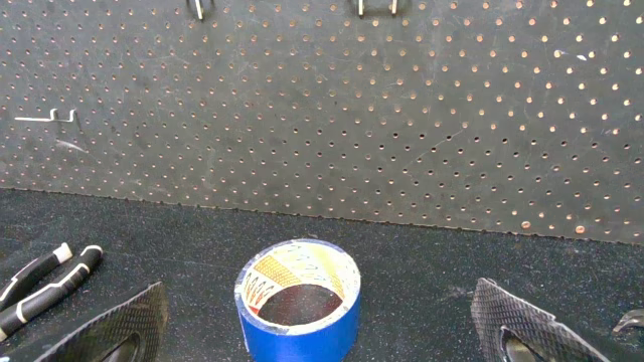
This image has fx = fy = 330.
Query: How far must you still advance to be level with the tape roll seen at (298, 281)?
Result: 13.8 cm
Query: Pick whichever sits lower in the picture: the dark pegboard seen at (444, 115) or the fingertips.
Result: the fingertips
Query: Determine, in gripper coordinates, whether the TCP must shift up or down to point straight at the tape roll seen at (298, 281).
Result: down
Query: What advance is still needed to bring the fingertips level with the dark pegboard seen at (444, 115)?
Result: 23.4 cm
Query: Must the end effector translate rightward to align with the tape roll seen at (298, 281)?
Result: no
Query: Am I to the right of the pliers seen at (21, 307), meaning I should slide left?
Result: yes
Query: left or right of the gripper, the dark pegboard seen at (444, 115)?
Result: right
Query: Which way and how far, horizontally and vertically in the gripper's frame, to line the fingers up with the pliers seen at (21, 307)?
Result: left: 25.4 cm; down: 14.8 cm
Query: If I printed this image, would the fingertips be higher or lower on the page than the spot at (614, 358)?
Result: higher
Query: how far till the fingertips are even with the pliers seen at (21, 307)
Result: 11.6 cm
